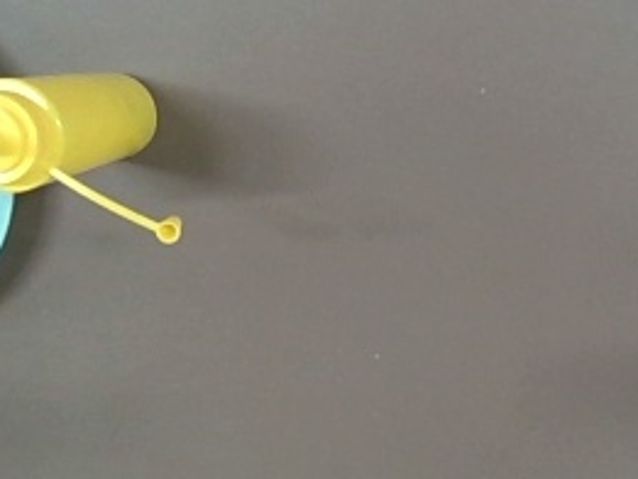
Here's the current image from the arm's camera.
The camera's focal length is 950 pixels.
(1) I'm trying to figure out if the yellow squeeze bottle at <67, 120> or the spot at <565, 201> is closer to the camera. Which? Reply in plain English.
Solution: The yellow squeeze bottle at <67, 120>, by the look of it.
(2) What's the spatial distance between the spot at <72, 226> and the yellow squeeze bottle at <67, 120>? Tell me briefly.
Solution: 15.0 cm or so.
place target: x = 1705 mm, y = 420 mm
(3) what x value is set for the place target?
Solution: The place target's x is 1705 mm.
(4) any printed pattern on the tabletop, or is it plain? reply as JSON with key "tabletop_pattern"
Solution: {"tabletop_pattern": "plain"}
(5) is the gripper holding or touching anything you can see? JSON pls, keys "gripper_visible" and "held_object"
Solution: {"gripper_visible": false, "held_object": null}
(6) Straight-line distance, the spot at <565, 201> to the spot at <563, 140>? Tell me briefly.
Solution: Around 3.5 cm.
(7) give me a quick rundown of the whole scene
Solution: A yellow squeeze bottle with a strap and small cap sticking out lies at the upper left, partly cut off by the frame. Just below it, a bit of something light blue with a curved edge shows at the left border. The rest is a mostly empty gray surface with a few tiny pale specks and soft shadows.
